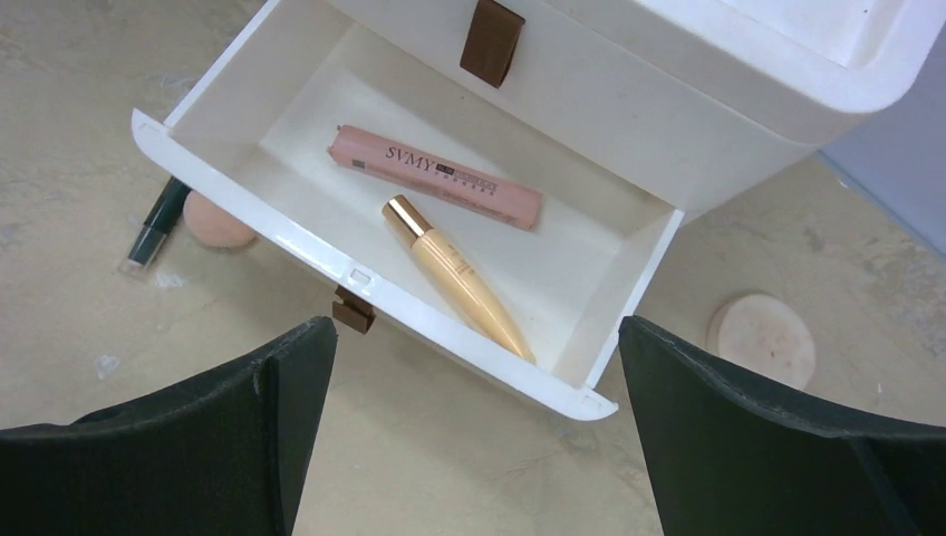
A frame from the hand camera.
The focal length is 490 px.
**Pulling a blind down over this picture from the top, which disappears first: the tan tube at (457, 279) or the pink SVMY tube at (363, 151)? Return JSON.**
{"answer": "the pink SVMY tube"}

**To line up the gripper with the pink SVMY tube at (363, 151), which way, left or right, should the pink SVMY tube at (363, 151) be moved in the camera's view? Return JSON.**
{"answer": "right"}

